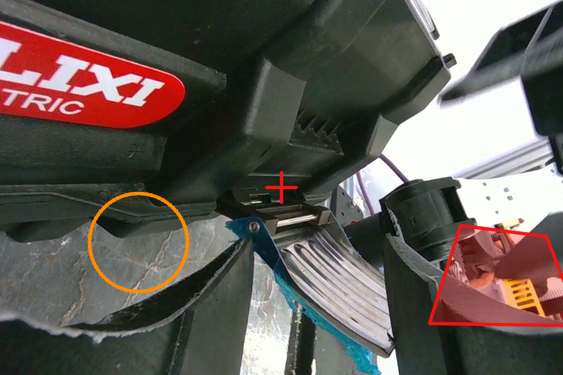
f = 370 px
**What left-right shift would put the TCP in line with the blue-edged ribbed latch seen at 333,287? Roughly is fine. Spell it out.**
right six millimetres

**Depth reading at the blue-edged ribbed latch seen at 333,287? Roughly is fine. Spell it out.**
one hundred fifty-four millimetres

